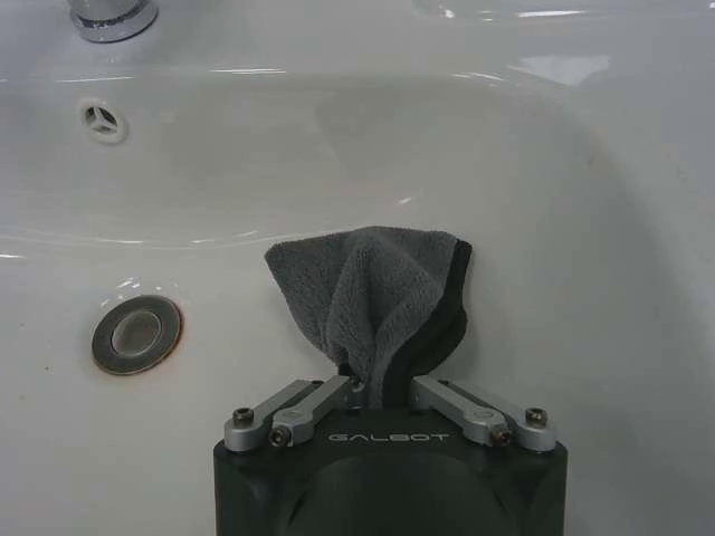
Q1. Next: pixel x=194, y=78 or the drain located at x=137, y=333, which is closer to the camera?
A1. pixel x=194, y=78

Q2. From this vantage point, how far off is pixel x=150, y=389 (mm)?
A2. 264 millimeters

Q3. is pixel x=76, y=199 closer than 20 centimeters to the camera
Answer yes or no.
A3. no

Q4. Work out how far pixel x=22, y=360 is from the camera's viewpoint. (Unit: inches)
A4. 11.0 inches

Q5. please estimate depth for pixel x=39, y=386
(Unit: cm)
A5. 27.0 centimeters

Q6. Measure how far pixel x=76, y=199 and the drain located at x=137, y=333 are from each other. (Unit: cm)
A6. 9.8 centimeters

